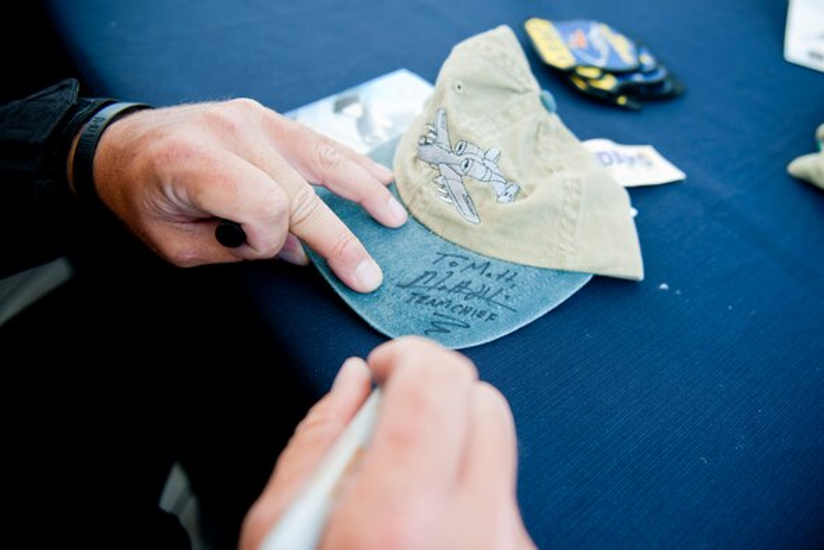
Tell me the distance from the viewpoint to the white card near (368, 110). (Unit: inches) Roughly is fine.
20in
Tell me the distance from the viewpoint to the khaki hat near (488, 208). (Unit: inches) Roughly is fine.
15in
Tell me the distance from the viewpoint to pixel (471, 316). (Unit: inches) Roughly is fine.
14in
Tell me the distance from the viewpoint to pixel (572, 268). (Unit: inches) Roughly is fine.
15in
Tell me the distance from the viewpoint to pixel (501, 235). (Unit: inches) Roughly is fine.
15in
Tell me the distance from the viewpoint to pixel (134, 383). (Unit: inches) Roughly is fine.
22in
